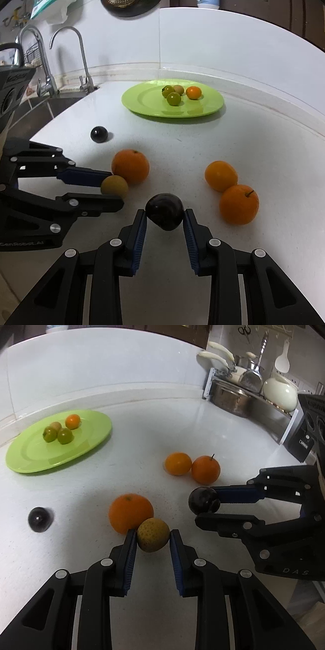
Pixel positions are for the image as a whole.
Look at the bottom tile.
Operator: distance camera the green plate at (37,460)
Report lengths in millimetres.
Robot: 183 millimetres
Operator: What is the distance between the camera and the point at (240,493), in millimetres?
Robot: 137 millimetres
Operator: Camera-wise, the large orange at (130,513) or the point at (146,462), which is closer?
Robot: the large orange at (130,513)
